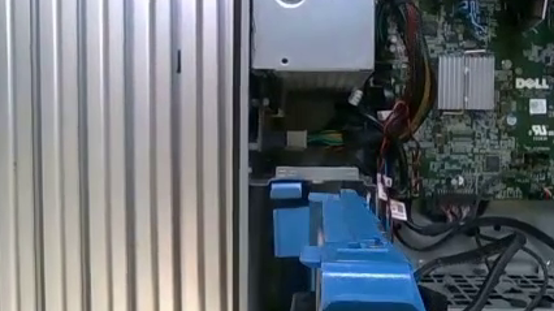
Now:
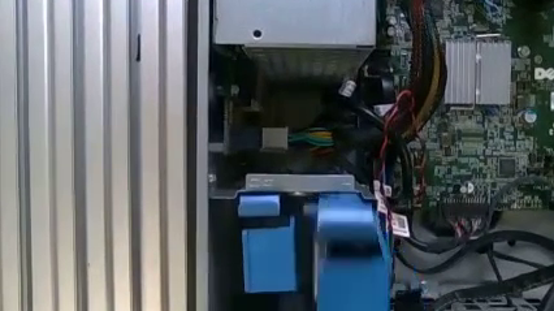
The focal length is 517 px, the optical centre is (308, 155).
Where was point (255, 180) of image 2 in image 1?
[282, 171]
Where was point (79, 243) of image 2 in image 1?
[130, 227]
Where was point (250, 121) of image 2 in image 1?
[277, 125]
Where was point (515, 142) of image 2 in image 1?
[499, 141]
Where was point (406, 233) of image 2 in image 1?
[404, 217]
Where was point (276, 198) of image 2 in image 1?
[299, 184]
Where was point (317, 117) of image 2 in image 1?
[330, 121]
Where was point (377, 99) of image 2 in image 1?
[381, 105]
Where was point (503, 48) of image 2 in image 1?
[488, 62]
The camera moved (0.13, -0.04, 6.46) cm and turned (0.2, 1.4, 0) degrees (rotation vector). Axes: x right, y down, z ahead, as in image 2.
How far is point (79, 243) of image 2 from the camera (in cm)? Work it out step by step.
Match in image 1: (130, 227)
Lens distortion: small
Corrected for the turn = (130, 227) rotated by (-0.2, -1.4, 0) degrees = (116, 229)
Disparity in x = 116 - 79 = 37 px
Pixels from centre = 116 - 308 = -192 px
Depth = (focal length * move right - pixels from centre * move ahead) / disparity = (517 * 0.13 - (-192) * 6.46) / 37 = (67.21 - (-1240.32)) / 37 = 1307.53 / 37 = 35.3 cm
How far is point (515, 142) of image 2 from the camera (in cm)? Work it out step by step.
Match in image 1: (499, 141)
Lens distortion: small
Corrected for the turn = (499, 141) rotated by (-0.2, -1.4, 0) degrees = (485, 143)
Disparity in x = 485 - 515 = -30 px
Pixels from centre = 485 - 308 = 177 px
Depth = (focal length * move right - pixels from centre * move ahead) / disparity = (517 * 0.13 - 177 * 6.46) / (-30) = (67.21 - 1143.42) / (-30) = -1076.21 / (-30) = 35.9 cm
